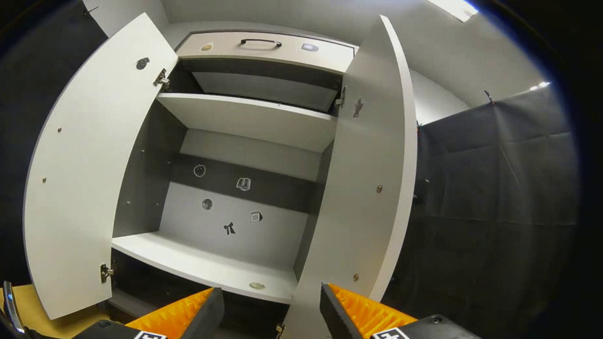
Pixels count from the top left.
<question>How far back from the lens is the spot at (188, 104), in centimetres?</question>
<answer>Close to 48.3 cm.</answer>
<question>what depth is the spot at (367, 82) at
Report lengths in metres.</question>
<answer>The camera is 0.299 m from the spot at (367, 82).</answer>
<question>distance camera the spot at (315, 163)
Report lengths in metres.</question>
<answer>It's about 0.742 m away.</answer>
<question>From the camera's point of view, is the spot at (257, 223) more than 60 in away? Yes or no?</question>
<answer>no</answer>
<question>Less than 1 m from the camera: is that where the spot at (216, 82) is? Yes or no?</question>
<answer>yes</answer>
